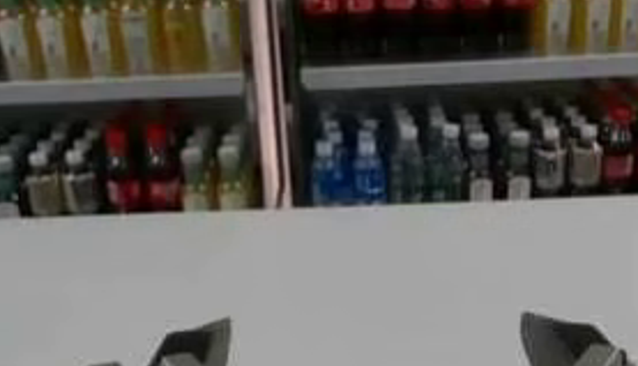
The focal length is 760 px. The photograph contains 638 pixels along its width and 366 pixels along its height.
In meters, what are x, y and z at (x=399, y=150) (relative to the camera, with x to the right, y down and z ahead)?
(0.159, -0.061, 1.477)

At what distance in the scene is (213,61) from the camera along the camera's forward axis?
1438 millimetres

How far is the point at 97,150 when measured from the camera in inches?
61.90

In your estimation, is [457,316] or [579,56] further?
[579,56]

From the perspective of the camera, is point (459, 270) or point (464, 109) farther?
point (464, 109)

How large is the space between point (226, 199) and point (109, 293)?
97.3 centimetres

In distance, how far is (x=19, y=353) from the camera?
18.43 inches

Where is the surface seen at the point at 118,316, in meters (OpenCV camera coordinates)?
(-0.129, 0.087, 0.501)

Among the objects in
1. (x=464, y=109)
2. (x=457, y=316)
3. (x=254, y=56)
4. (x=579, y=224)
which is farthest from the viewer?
(x=464, y=109)

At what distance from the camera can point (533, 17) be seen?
1434mm

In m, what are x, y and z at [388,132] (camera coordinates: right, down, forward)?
(0.146, -0.103, 1.578)

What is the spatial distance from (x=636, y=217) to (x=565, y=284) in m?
0.131

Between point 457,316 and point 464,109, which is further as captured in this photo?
point 464,109

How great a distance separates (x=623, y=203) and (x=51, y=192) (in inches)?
45.93

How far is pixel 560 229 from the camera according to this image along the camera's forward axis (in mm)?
579

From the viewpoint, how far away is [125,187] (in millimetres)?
1499

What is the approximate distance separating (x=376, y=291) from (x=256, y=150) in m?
0.883

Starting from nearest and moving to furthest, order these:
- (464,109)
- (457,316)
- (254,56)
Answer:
(457,316) < (254,56) < (464,109)

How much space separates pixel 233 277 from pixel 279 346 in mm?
97

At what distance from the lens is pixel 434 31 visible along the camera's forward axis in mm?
1444

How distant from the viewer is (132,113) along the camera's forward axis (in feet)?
5.350

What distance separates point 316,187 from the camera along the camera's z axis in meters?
1.490

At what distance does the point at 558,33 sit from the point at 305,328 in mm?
1124
